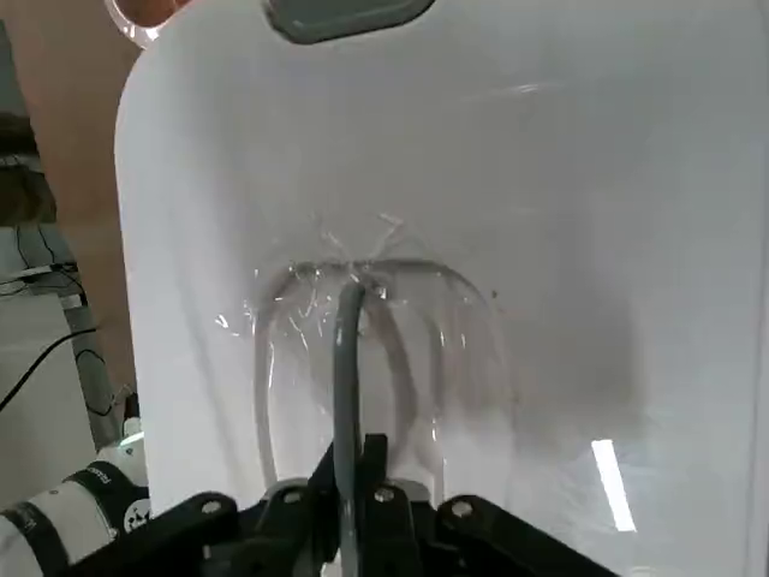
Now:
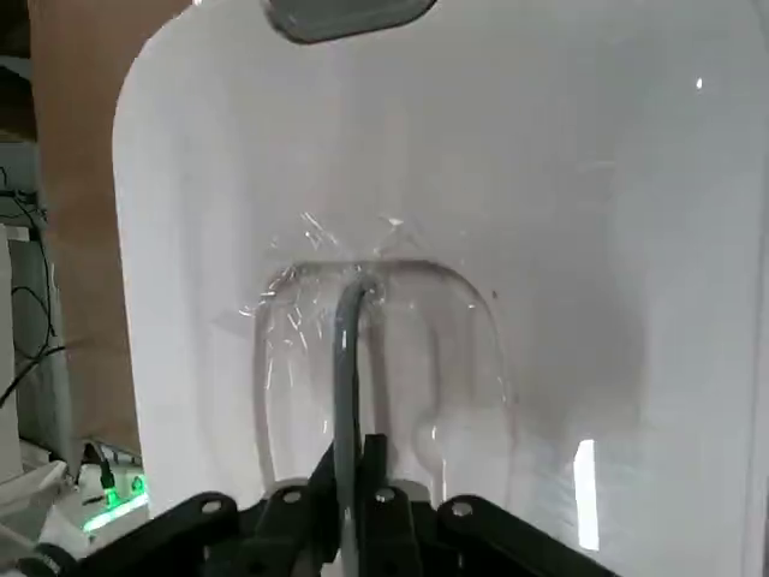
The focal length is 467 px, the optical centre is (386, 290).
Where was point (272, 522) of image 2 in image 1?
on the gripper
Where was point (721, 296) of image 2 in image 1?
out of view
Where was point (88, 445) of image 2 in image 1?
[127, 398]
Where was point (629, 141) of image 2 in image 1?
out of view
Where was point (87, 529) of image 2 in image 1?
[123, 447]
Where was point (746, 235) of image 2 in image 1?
out of view
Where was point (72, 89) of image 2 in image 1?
[51, 82]
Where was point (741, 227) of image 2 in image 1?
out of view
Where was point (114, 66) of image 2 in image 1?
[76, 45]
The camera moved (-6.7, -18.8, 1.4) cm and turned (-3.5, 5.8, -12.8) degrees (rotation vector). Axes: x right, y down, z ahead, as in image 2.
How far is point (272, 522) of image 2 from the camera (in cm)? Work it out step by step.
Same point in image 1: it moves with the camera, so can't triangulate
Depth by eye ≈ 9.7 cm
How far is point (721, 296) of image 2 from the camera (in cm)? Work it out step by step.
Same point in image 1: out of view, so can't triangulate
Depth by eye ≈ 13.8 cm
